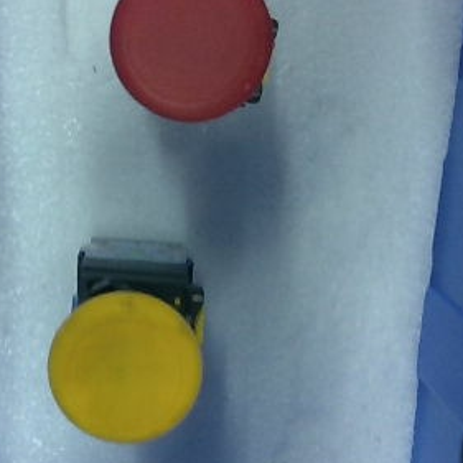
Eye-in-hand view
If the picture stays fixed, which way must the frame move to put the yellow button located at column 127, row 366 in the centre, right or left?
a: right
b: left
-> b: left
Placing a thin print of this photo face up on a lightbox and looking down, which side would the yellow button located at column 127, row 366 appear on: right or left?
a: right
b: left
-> b: left
